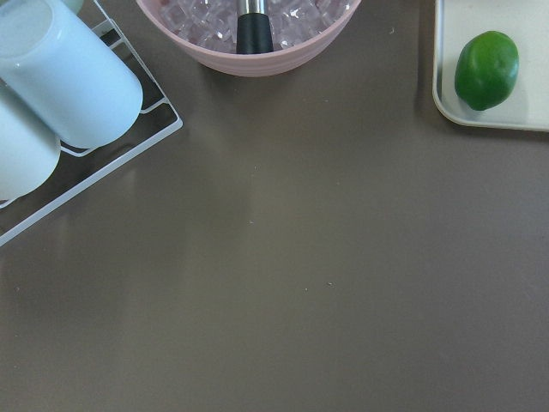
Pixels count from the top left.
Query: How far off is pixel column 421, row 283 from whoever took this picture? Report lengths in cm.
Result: 35.7 centimeters
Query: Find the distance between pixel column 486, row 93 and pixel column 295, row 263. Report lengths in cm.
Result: 22.2 centimeters
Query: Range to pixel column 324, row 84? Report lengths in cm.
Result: 38.9 centimeters
